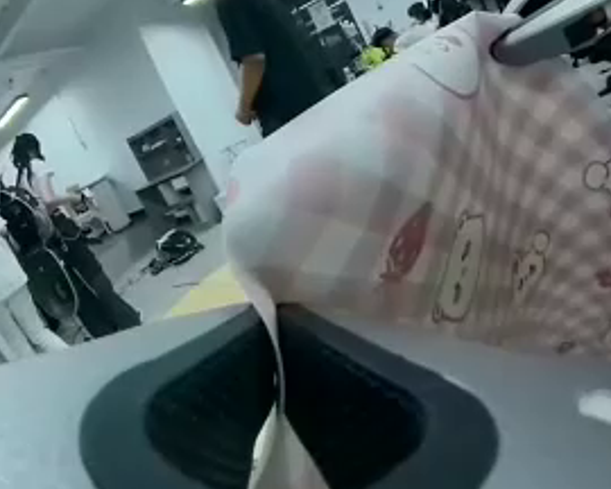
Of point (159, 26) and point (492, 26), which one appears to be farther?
point (159, 26)

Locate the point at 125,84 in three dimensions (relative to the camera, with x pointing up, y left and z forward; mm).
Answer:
(1776, 2120, 3330)

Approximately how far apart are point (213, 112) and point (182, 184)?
1106 millimetres

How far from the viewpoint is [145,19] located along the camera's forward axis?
301.1cm

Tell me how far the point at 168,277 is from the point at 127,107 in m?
2.143

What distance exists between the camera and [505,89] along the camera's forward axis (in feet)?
0.756

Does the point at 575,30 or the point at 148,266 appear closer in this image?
the point at 575,30

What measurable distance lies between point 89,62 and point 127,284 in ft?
9.028

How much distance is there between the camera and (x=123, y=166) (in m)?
4.002

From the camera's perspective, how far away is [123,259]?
3.770 meters

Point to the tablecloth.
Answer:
(489, 222)

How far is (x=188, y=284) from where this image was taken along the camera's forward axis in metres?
2.727

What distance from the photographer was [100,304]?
85.44 inches

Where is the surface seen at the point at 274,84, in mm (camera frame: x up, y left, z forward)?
(636, 117, 1259)

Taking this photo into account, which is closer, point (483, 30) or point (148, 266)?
point (483, 30)

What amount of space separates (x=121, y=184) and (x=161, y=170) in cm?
83.7

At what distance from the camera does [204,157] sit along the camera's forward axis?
3620 millimetres

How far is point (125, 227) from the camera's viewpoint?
4343 mm
